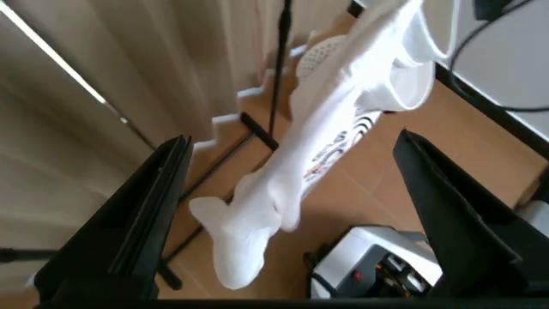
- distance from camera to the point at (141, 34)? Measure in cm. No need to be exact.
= 68
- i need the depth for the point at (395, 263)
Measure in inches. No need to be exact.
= 42
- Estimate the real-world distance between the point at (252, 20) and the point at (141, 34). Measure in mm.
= 469
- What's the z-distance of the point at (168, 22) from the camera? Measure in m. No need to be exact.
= 0.75
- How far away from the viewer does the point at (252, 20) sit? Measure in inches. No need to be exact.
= 40
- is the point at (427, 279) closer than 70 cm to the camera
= no
